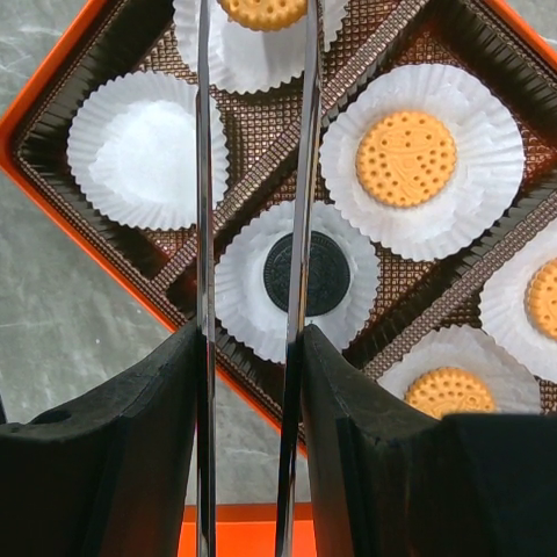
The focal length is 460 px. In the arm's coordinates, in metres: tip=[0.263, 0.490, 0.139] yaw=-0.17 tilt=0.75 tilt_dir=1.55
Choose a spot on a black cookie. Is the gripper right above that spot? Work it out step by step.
Black cookie: pixel (328, 266)
Spot straight below the gripper: (284, 285)
Offset right in the image: about 0.023 m
Offset up in the image: about 0.011 m
Image right, in the arm's axes = (cos(yaw), sin(yaw)) = (cos(-0.17), sin(-0.17)) = (0.986, -0.169)
Image up, in the arm's axes = (-sin(yaw), cos(yaw)) = (0.169, 0.986)
Move = offset right * image right + offset up * image up = 0.023 * (0.986, -0.169) + 0.011 * (0.169, 0.986) = (0.025, 0.007) m
Goal = tip + move = (0.263, 0.490) + (0.025, 0.007) = (0.288, 0.497) m
Length of the move = sqrt(0.025^2 + 0.007^2) = 0.026 m
Lined up (within 0.02 m)? 0.026 >= 0.02, so no
